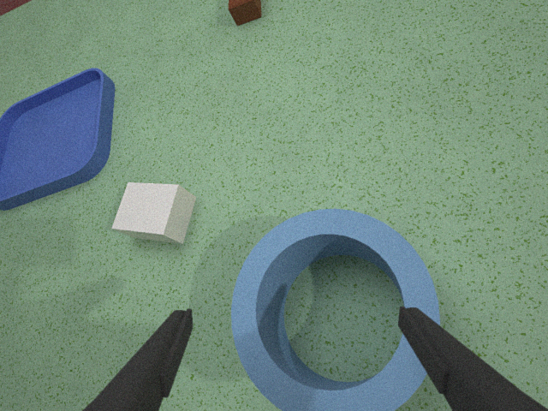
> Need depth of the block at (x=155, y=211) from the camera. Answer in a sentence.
Measured from the camera, the block at (x=155, y=211) is 265 mm away.
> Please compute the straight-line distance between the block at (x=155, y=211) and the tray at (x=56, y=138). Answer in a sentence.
Between the block at (x=155, y=211) and the tray at (x=56, y=138), the distance is 212 mm.
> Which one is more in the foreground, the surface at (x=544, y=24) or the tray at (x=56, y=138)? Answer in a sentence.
The nearer to the camera, of the surface at (x=544, y=24) and the tray at (x=56, y=138), is the surface at (x=544, y=24).
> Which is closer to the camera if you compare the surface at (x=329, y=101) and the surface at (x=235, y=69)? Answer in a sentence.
Out of the surface at (x=329, y=101) and the surface at (x=235, y=69), closest to the camera is the surface at (x=329, y=101).
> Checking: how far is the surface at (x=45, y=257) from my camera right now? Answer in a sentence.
The camera sees the surface at (x=45, y=257) at a depth of 327 mm.
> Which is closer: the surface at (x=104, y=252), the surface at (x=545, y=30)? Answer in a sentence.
For the surface at (x=104, y=252) versus the surface at (x=545, y=30), closer to the camera is the surface at (x=545, y=30).
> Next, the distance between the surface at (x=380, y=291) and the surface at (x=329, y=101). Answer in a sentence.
A straight line from the surface at (x=380, y=291) to the surface at (x=329, y=101) would be 154 mm long.
